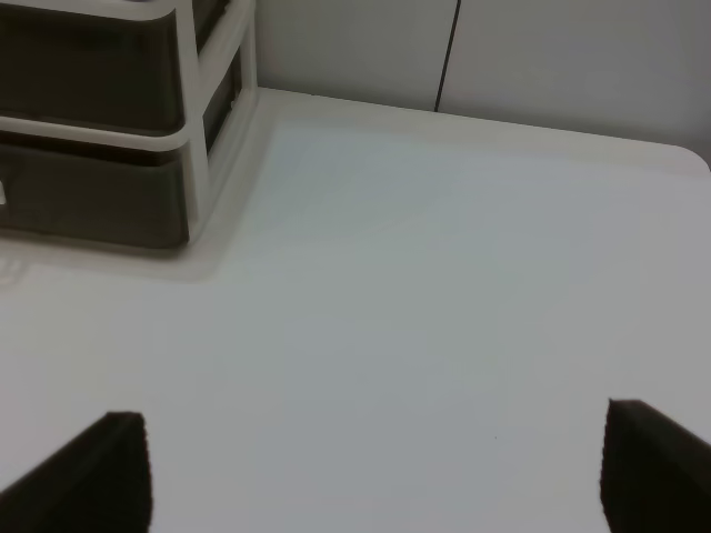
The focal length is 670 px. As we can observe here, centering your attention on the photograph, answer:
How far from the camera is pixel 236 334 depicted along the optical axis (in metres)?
0.45

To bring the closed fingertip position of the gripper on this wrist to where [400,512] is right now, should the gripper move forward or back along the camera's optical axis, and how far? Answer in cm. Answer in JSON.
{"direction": "forward", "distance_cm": 26.5}

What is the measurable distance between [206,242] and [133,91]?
13.6 centimetres

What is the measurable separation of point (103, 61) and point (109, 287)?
15.4cm

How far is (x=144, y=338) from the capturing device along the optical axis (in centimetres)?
44.4

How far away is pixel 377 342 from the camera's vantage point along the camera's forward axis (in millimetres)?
463

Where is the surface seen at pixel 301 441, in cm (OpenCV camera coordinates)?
(-3.4, 10.4, 40.7)

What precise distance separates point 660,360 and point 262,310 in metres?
0.28

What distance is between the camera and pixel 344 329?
18.43 inches

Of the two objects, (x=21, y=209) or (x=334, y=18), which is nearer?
(x=21, y=209)

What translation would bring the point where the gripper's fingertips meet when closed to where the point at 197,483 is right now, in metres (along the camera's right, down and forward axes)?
(-0.093, 0.091, 0.262)

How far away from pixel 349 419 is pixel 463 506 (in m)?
0.08

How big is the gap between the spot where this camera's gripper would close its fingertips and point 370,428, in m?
0.31

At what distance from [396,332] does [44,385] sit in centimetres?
22.5

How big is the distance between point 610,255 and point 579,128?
196 mm

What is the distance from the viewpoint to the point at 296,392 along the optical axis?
1.409ft

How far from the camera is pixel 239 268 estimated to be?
495 mm

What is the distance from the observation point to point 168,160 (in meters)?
0.45

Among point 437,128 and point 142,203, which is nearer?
point 142,203

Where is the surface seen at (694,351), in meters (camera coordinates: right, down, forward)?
(0.243, 0.060, 0.492)

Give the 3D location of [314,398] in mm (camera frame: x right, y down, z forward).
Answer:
(-27, 83, 428)

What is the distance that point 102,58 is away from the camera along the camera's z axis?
38.9cm

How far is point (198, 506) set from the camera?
0.37m

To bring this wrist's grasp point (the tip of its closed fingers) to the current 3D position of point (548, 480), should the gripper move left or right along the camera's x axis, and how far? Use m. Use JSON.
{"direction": "right", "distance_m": 0.112}

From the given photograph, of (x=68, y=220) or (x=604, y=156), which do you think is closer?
(x=68, y=220)
